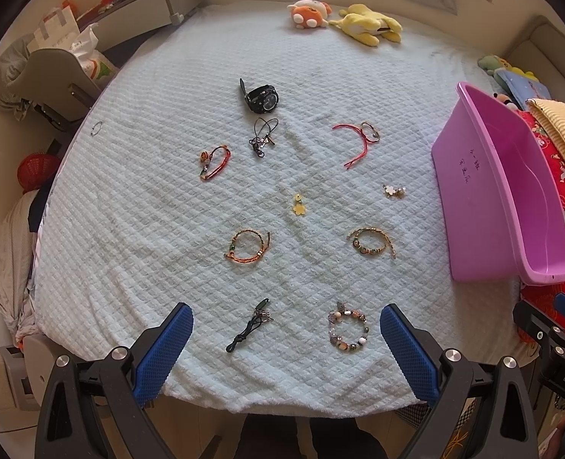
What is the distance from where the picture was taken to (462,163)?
0.972 ft

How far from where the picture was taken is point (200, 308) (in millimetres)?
331

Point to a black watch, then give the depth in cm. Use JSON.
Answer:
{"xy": [262, 97], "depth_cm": 41.8}

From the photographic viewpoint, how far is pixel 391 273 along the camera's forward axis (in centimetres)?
34.4

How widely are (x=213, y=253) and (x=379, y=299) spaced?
0.896ft

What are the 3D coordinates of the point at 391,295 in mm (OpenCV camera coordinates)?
(174, 104, 332)

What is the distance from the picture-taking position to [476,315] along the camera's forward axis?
1.007 feet

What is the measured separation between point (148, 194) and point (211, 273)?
0.21 meters

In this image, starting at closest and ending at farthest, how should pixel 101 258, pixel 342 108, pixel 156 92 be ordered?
pixel 101 258 → pixel 342 108 → pixel 156 92

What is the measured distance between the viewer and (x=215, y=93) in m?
0.48

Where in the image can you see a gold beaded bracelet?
(370, 242)

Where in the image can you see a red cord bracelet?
[363, 135]

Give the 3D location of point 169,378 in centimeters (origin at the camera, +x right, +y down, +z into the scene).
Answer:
(-18.6, 23.9, 28.8)

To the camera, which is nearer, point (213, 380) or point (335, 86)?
point (213, 380)

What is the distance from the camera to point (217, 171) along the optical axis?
405 mm

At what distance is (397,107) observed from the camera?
1.512 ft

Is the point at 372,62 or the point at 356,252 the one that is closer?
the point at 356,252

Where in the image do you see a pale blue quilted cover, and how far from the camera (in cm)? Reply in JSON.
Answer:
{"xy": [134, 221], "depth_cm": 38.2}

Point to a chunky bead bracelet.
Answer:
(347,329)

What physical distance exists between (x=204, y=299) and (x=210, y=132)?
1.082 feet

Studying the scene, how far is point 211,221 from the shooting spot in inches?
14.80

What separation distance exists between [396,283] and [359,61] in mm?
605

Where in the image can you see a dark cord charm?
(251, 325)
